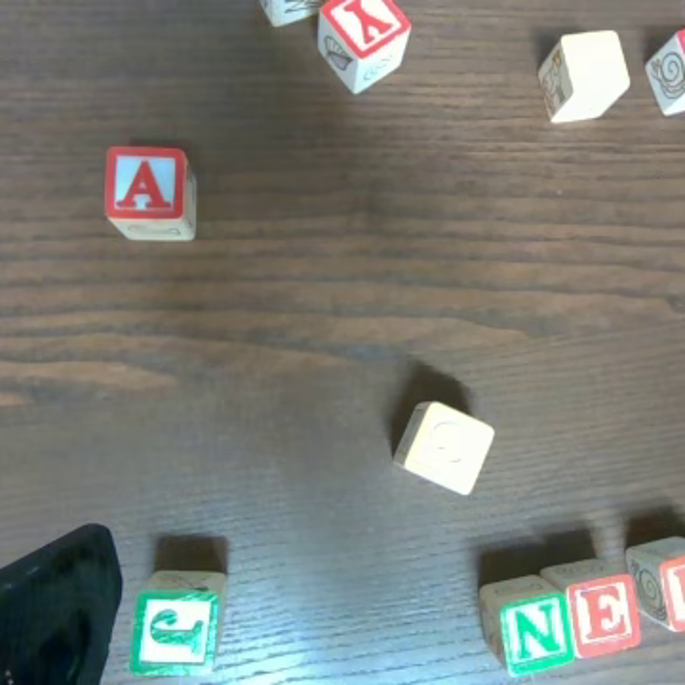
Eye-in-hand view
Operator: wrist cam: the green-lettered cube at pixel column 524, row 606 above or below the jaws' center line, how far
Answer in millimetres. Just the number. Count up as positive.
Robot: -134
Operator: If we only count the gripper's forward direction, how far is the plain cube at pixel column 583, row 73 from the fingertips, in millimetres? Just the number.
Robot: 244
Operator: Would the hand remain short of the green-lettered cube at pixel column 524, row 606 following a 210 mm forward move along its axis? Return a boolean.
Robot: False
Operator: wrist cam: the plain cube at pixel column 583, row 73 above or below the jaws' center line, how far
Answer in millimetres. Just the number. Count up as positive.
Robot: +59
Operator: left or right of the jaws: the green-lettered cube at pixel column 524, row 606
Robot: right
